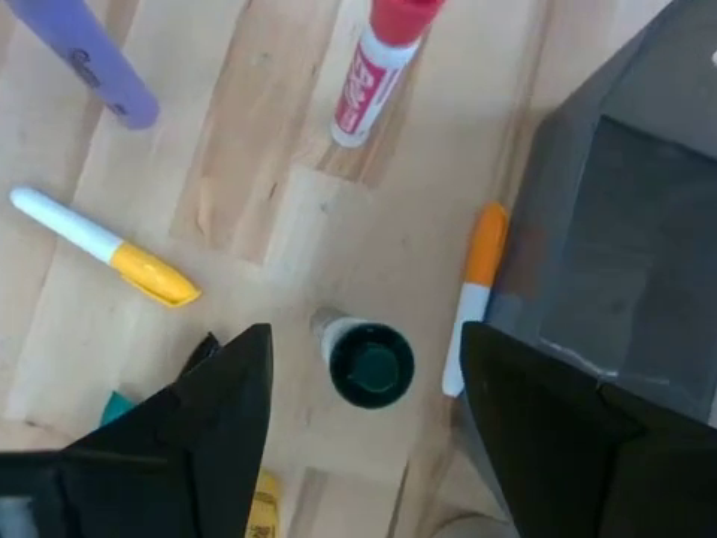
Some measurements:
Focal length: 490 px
The orange-capped marker at column 477, row 292 closer than 2 inches to the fingertips?
A) No B) Yes

A

Figure out the distance from the fingertips to the green-capped marker at column 374, row 366.

0.3 inches

